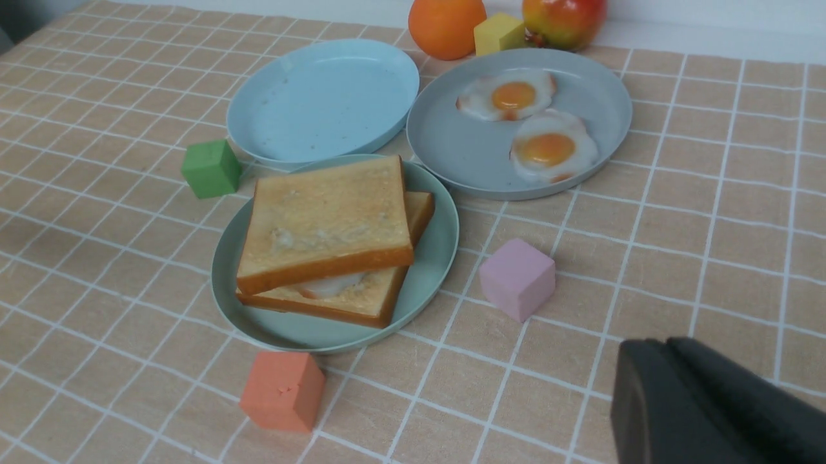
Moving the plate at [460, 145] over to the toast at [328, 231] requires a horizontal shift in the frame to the left.
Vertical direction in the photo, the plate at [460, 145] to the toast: down.
